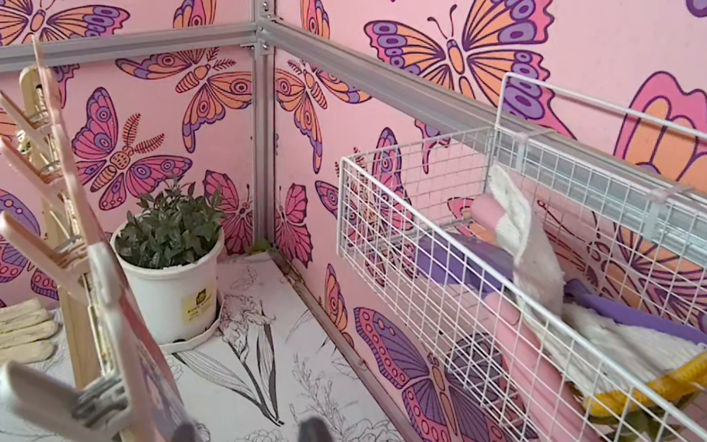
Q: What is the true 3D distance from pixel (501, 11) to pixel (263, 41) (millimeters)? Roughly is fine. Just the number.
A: 471
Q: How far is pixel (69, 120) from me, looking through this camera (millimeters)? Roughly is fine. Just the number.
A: 750
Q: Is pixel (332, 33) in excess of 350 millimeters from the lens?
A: Yes
